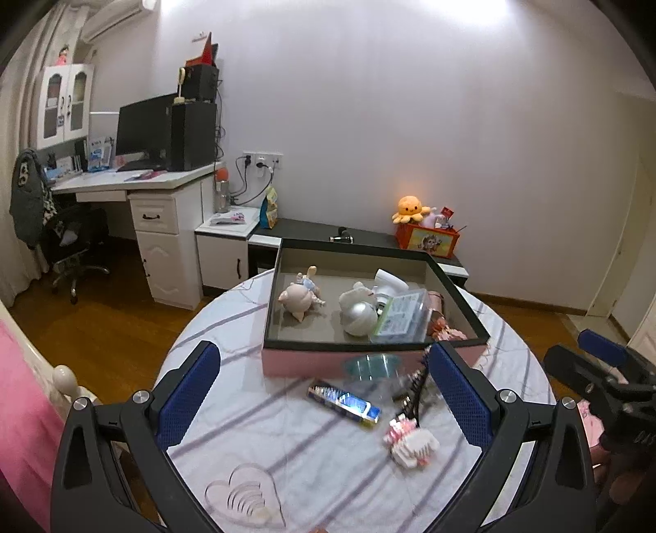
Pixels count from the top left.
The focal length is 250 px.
I need the width of the silver ball. I need it in inches. 1.8 inches
Not the pixel distance, the real one: how far is the blue-and-gold pack at (343, 404) from the silver ball at (361, 319), in inches? 4.3 inches
Tell me how far into the scene the silver ball sits, measured from the camera. I need it in inches. 11.9 inches
